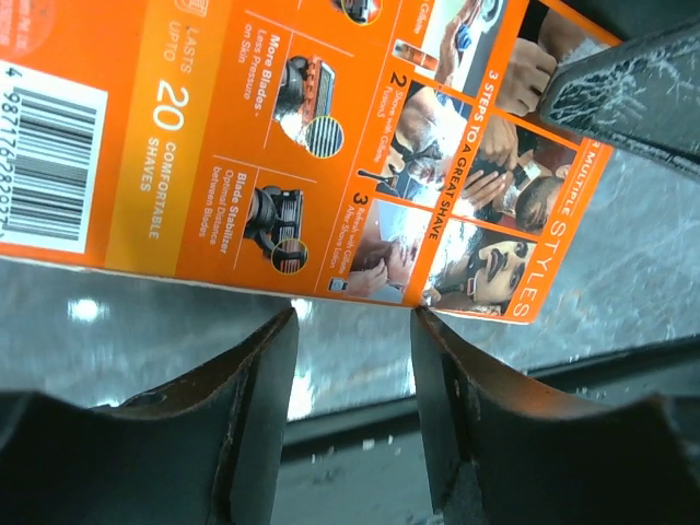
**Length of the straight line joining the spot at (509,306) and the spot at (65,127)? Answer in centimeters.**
14.0 cm

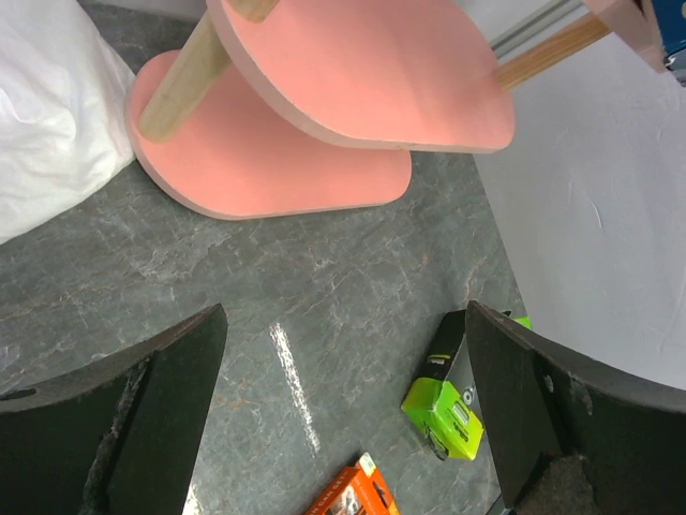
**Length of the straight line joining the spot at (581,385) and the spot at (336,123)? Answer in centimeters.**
24.4 cm

